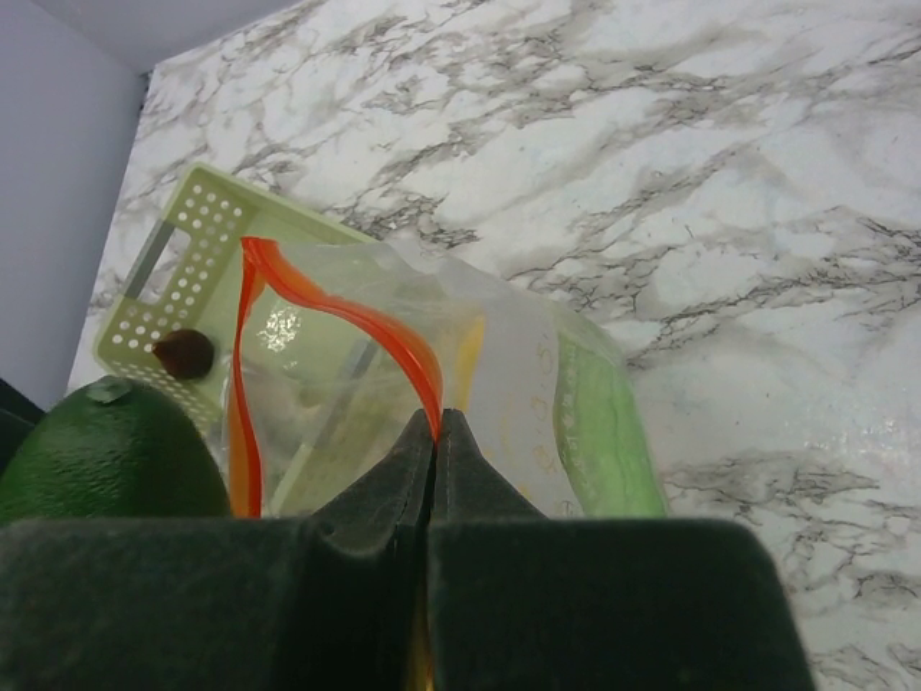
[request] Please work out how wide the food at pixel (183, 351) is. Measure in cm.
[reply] roughly 4.6 cm
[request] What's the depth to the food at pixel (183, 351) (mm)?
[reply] Around 532 mm.
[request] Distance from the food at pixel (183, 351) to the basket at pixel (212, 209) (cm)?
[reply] The distance is about 14.2 cm.
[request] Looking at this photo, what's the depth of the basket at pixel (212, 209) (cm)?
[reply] Its depth is about 55.0 cm.
